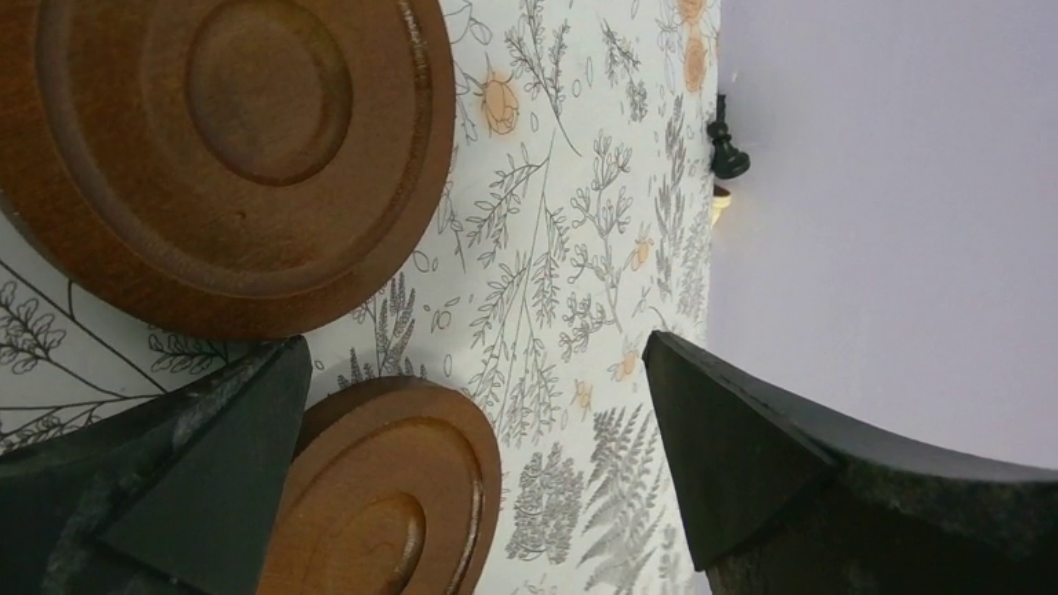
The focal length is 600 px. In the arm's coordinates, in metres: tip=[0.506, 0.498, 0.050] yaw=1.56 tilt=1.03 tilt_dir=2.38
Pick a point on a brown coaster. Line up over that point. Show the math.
Brown coaster: pixel (204, 75)
Going straight down, the gripper lands at: (377, 317)
Gap right in the picture ≈ -0.050 m
Gap up in the picture ≈ 0.063 m
Picture right, in the arm's axes = (cos(yaw), sin(yaw)) = (cos(1.56), sin(1.56)) = (0.011, 1.000)
Picture up, in the arm's axes = (-sin(yaw), cos(yaw)) = (-1.000, 0.011)
Move = gap right * picture right + gap up * picture up = -0.050 * (0.011, 1.000) + 0.063 * (-1.000, 0.011) = (-0.064, -0.049) m
Target = tip + move = (0.506, 0.498) + (-0.064, -0.049) = (0.442, 0.449) m
Length of the move = sqrt((-0.064)^2 + (-0.049)^2) = 0.081 m
Lined up to begin with (within 0.02 m)? 0.081 >= 0.02, so no
